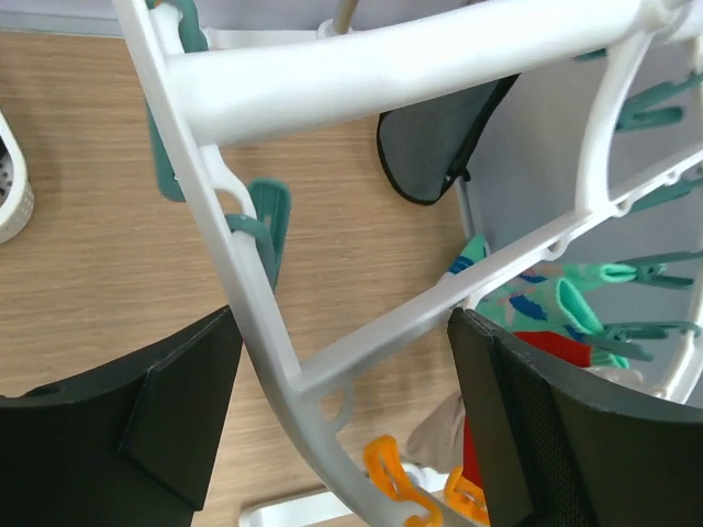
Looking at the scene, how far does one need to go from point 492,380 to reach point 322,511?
45.1 cm

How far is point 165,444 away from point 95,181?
0.519 metres

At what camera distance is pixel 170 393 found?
9.2cm

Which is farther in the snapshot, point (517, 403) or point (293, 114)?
point (293, 114)

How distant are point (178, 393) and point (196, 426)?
1.6cm

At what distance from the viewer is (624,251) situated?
442 mm

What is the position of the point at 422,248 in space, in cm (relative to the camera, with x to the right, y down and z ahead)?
(9.7, -2.0, 60.4)

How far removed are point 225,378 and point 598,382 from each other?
9.9 cm

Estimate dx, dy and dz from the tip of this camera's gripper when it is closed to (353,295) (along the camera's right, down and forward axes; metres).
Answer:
(0.003, 0.025, 0.414)

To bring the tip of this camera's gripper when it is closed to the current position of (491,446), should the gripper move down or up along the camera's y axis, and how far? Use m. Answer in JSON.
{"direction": "down", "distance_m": 0.029}

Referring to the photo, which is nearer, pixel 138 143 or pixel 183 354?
pixel 183 354

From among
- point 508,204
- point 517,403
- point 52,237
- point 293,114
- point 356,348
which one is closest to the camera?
point 517,403

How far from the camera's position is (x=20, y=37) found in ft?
1.722

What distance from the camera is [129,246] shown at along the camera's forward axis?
1.659 ft

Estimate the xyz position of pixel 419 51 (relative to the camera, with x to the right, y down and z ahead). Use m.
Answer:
(0.019, -0.062, 0.126)

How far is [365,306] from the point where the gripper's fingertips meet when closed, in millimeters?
417

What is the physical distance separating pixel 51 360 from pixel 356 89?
497 millimetres

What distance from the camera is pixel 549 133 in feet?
1.694

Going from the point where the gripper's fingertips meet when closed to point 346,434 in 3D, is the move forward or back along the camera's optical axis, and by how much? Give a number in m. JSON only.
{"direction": "forward", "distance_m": 0.374}

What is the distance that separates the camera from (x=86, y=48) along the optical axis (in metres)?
0.543

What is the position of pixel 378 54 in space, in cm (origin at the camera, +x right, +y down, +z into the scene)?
(0.7, -5.9, 12.1)

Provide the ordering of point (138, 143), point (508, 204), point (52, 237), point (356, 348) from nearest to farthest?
point (356, 348)
point (52, 237)
point (138, 143)
point (508, 204)

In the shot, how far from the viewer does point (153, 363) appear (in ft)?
0.294

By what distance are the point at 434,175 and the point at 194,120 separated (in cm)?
46.7

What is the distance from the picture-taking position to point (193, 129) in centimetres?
10.5

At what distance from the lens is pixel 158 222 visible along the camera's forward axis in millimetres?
521

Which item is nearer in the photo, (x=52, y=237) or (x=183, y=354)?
(x=183, y=354)
